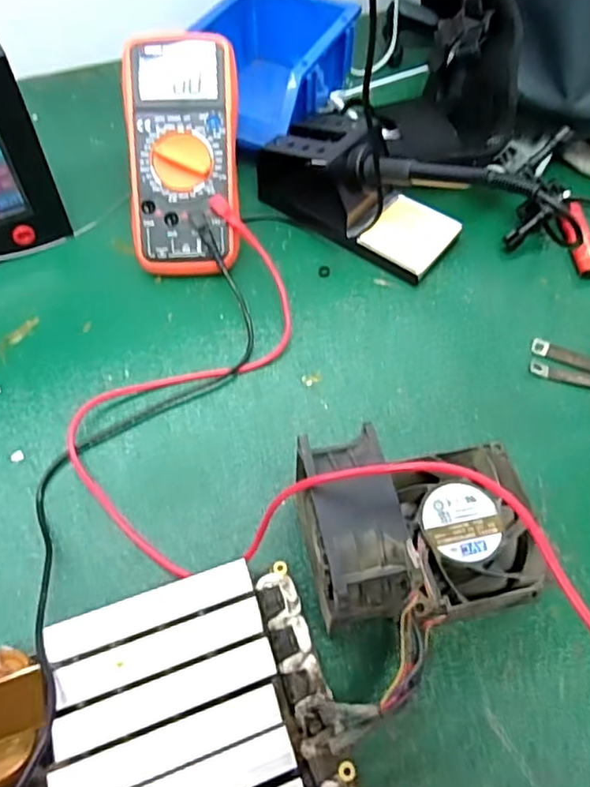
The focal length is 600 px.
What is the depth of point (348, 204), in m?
0.446
